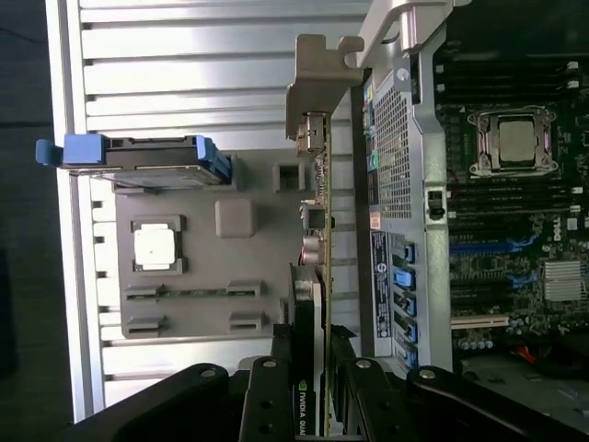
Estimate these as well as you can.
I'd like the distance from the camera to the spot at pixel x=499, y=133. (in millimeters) Around 396 millimeters.
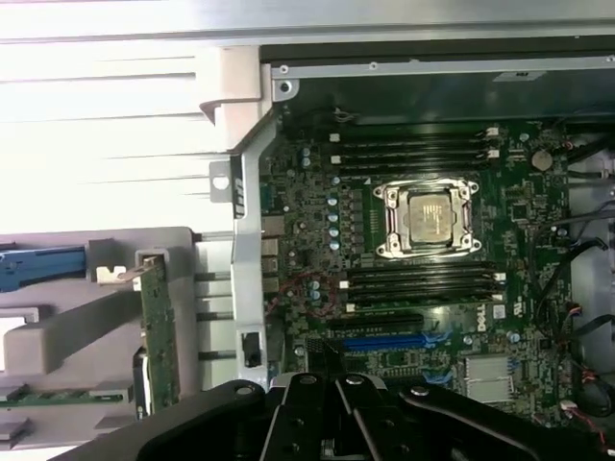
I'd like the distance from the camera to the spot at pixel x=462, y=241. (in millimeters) Around 358 millimeters.
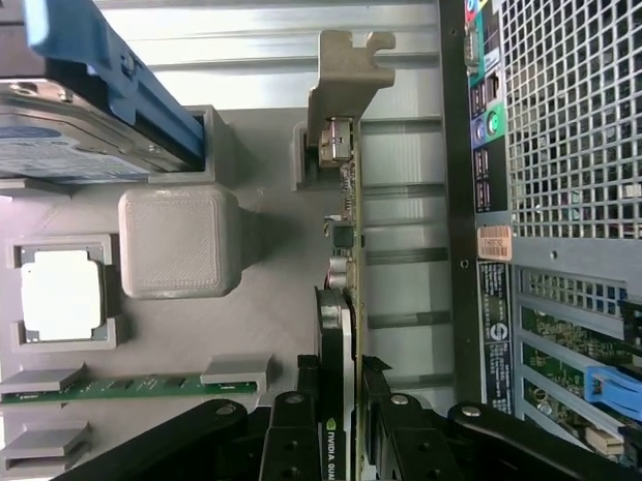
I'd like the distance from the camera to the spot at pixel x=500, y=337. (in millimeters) Around 238 millimeters.
